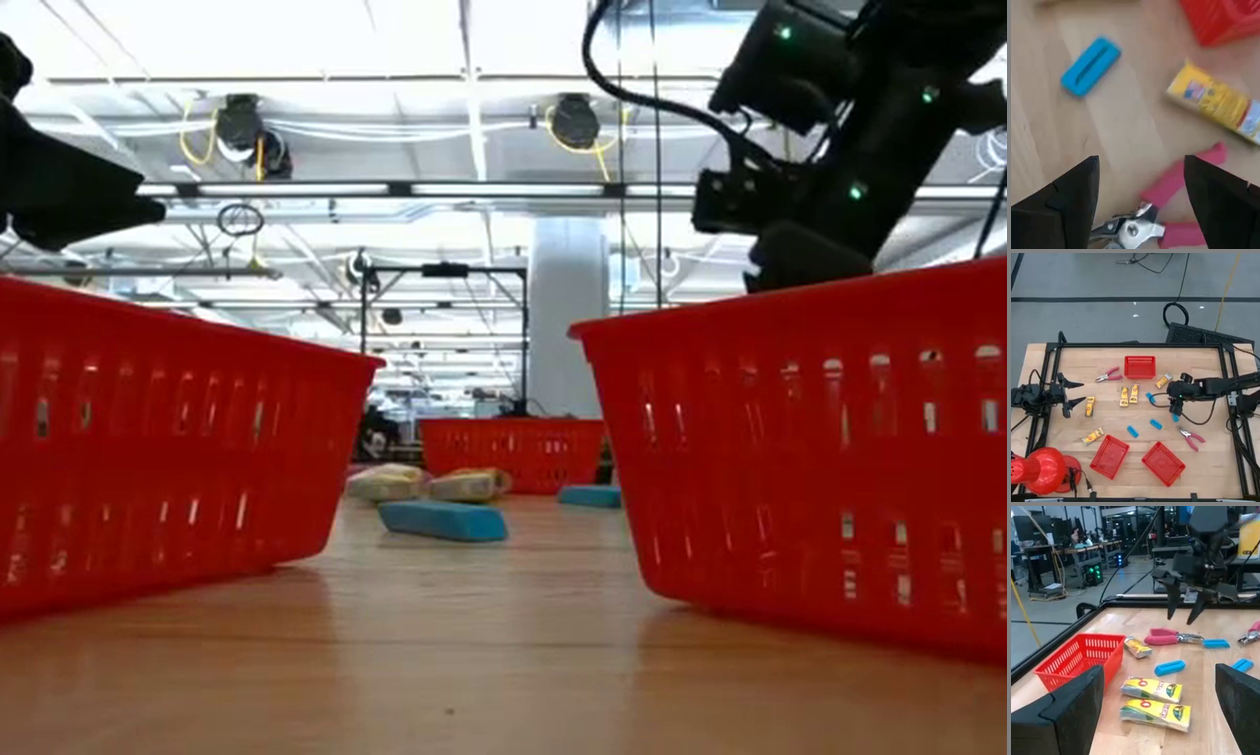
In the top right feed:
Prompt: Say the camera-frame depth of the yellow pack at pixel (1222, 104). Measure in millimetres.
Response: 174 mm, roughly.

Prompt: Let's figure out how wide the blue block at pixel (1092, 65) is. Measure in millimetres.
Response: Probably around 24 mm.

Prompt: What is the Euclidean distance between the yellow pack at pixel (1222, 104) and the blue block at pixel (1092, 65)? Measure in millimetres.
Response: approx 107 mm

